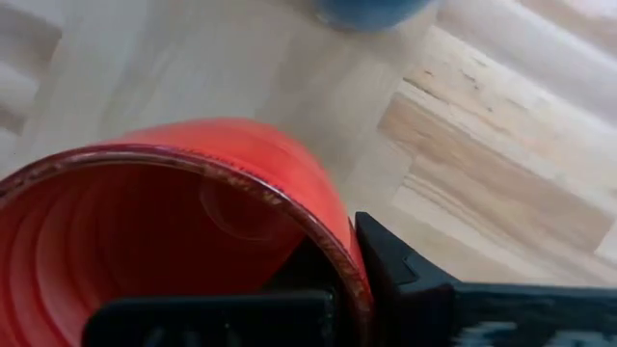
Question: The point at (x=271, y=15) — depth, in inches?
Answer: 7.5 in

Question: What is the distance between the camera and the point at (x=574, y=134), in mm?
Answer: 245 mm

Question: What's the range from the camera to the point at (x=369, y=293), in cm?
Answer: 7.1 cm

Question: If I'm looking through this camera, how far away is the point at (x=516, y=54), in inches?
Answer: 9.4 in

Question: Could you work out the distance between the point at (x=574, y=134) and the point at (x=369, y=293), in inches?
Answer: 10.5 in

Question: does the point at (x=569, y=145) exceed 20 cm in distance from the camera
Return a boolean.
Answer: true

